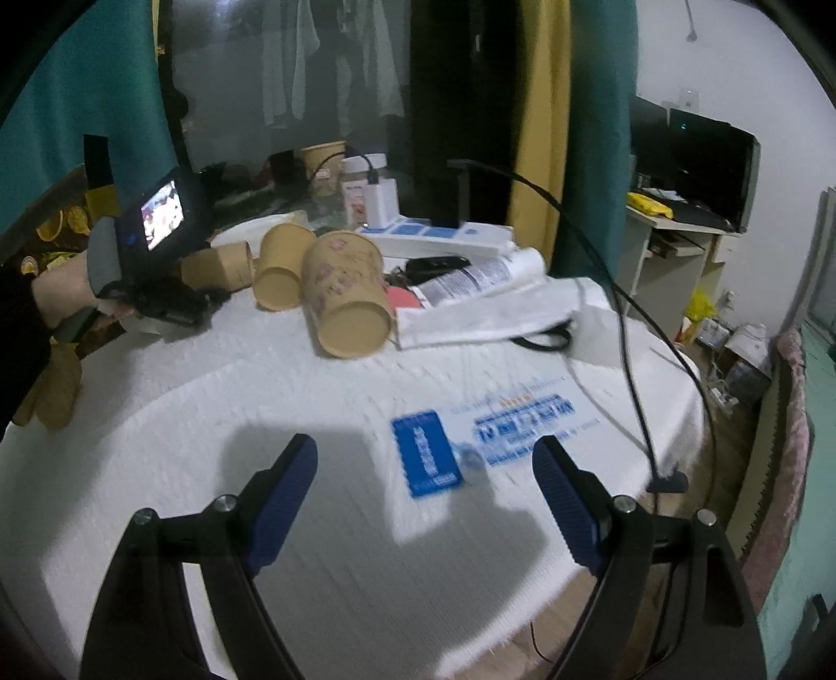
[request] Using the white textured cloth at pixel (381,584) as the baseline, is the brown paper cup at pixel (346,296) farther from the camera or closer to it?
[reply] farther
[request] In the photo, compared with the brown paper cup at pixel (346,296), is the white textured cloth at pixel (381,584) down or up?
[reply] down
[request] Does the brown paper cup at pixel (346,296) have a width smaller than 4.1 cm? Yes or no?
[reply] No
